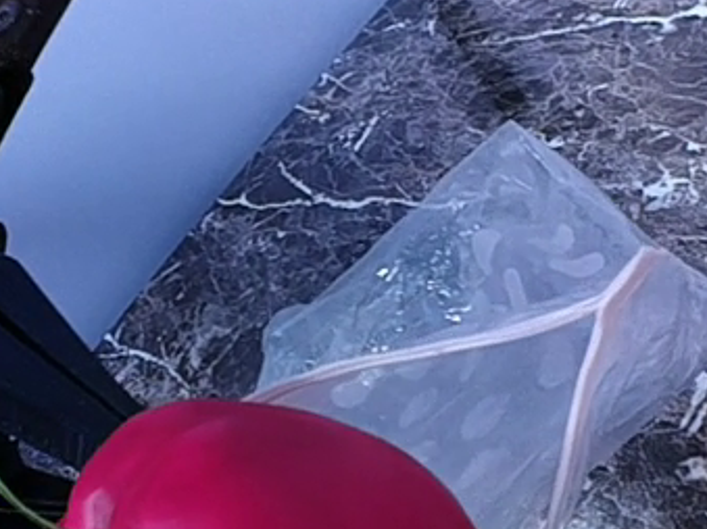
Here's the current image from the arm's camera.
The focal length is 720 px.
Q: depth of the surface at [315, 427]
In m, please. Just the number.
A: 0.083
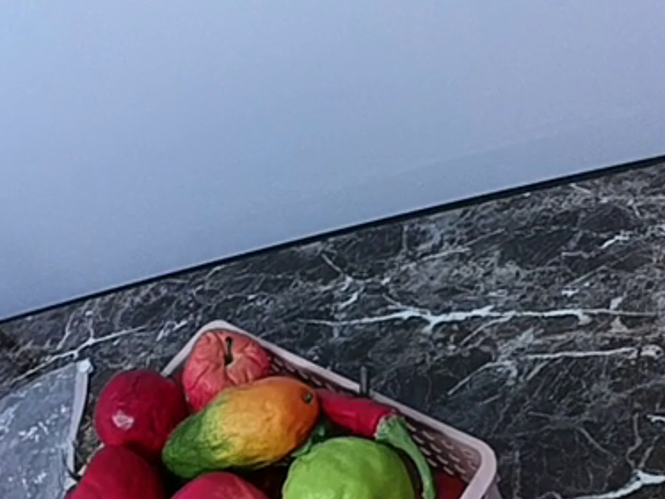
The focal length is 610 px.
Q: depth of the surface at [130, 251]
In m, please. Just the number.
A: 0.795
